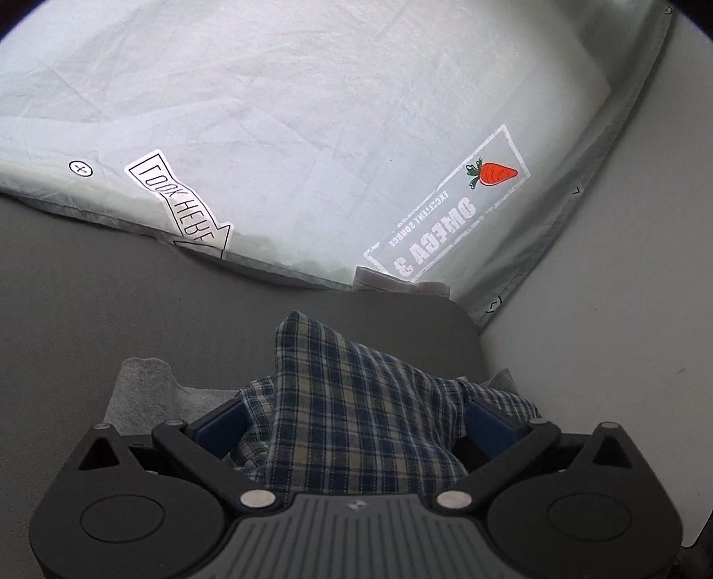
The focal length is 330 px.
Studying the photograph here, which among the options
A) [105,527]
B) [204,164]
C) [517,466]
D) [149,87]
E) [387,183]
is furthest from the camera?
[387,183]

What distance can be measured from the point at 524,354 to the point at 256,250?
322 millimetres

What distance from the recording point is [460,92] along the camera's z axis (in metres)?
0.266

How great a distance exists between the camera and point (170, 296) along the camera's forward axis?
0.249 metres

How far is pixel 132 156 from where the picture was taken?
24.4cm

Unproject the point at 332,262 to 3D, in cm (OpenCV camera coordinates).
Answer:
(-2.8, -7.1, 39.3)

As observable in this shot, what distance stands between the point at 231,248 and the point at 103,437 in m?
0.301

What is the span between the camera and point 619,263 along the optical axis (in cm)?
25.9

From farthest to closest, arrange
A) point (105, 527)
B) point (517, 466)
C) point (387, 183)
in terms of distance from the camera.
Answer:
point (387, 183), point (517, 466), point (105, 527)

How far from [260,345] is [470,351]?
0.230 m

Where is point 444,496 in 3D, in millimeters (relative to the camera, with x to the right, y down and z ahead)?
(18, 36, 61)

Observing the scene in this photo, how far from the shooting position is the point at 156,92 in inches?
8.07

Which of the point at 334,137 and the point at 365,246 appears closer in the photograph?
the point at 334,137

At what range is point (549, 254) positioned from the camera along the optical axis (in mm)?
345

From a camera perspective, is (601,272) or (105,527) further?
(601,272)

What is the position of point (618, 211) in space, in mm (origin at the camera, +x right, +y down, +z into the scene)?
(288, -122, 268)

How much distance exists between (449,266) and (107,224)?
0.409 m

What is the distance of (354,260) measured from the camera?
0.399 m

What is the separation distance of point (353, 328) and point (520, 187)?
27.2 cm

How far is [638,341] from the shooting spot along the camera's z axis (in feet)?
0.740

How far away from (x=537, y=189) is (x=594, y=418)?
10.76 inches

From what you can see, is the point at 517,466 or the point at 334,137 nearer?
the point at 517,466
